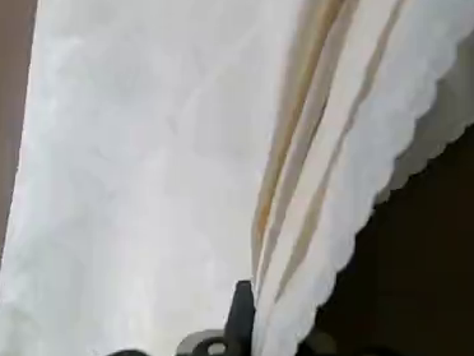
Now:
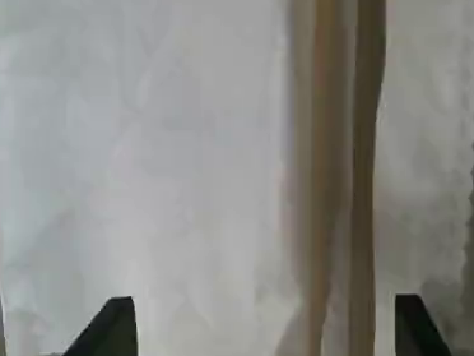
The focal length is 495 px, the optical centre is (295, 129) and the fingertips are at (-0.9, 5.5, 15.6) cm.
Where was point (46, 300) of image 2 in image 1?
[44, 299]
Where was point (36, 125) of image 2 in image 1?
[74, 127]
